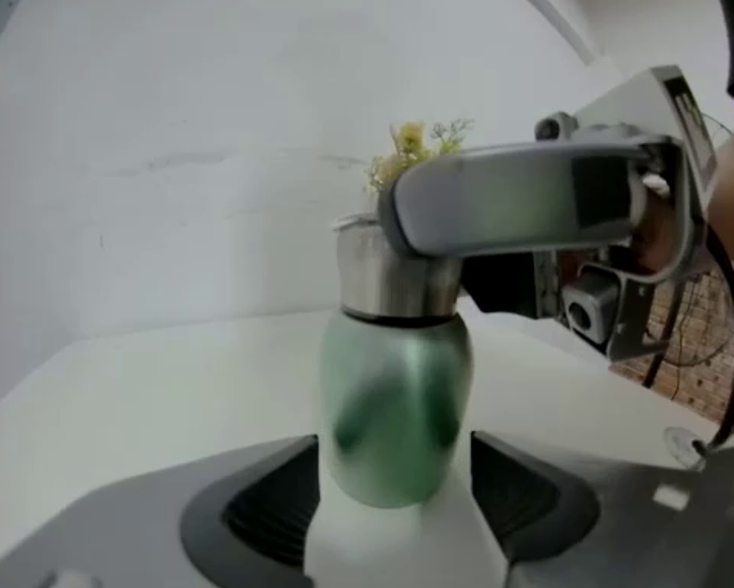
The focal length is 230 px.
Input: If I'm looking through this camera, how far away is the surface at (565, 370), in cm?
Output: Its depth is about 22.6 cm.
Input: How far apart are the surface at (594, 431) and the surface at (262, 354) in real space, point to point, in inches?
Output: roughly 14.5 in
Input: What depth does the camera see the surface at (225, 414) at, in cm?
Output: It's 17.4 cm away.
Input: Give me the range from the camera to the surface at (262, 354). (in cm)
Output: The camera is 28.4 cm from the surface at (262, 354).
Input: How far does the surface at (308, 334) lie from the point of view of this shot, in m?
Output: It's roughly 0.347 m from the lens.
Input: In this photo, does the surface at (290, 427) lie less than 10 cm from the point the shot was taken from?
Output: No.
